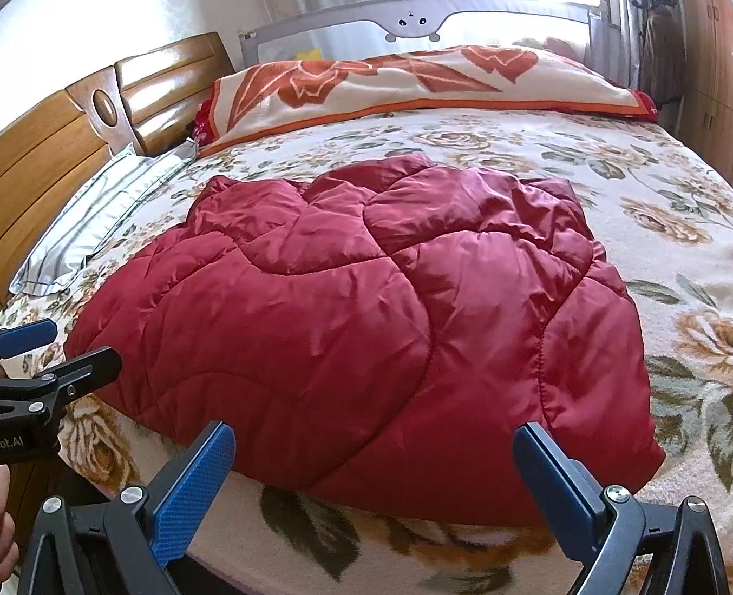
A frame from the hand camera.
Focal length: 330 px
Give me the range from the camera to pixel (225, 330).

Approximately 0.191 m.

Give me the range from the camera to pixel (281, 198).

Approximately 0.316 m.

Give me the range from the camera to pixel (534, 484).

Approximately 0.082 m.

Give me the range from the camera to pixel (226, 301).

Approximately 0.203 m.

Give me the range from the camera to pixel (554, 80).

Approximately 0.730 m.

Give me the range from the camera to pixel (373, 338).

Approximately 0.173 m.

